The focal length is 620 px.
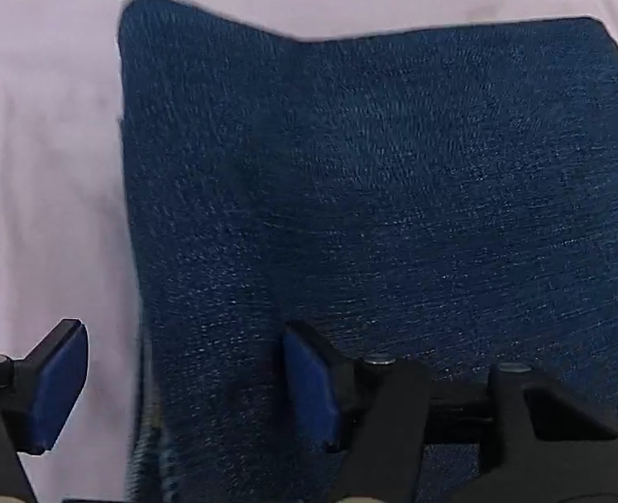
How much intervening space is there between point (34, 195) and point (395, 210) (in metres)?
0.130

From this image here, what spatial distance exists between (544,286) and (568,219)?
3.4 cm

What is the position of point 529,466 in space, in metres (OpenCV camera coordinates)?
(0.029, 0.028, 0.073)

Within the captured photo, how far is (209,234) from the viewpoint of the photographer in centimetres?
15.9

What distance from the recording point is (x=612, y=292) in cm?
21.9

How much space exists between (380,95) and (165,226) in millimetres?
103

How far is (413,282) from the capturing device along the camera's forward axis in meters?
0.188

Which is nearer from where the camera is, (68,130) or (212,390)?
(212,390)

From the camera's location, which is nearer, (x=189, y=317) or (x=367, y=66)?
(x=189, y=317)

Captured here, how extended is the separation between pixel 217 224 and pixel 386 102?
0.091 metres

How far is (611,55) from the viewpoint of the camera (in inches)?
10.54

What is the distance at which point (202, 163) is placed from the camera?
0.552 feet

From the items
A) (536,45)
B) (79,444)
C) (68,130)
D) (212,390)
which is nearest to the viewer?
(212,390)

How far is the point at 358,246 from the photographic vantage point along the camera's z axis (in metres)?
0.186

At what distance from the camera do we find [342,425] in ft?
0.325

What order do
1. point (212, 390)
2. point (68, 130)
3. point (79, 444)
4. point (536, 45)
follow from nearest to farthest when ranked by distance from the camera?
point (212, 390), point (79, 444), point (68, 130), point (536, 45)

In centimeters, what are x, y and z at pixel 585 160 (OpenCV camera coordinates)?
(11.8, -3.5, 23.9)

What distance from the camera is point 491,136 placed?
8.98 inches

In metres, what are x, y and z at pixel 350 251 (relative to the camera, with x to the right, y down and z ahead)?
(0.013, 0.000, 0.184)

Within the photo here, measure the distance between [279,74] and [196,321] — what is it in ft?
0.307

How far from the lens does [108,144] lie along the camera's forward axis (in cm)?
22.0

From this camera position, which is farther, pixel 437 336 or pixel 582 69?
pixel 582 69

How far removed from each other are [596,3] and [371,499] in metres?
0.376
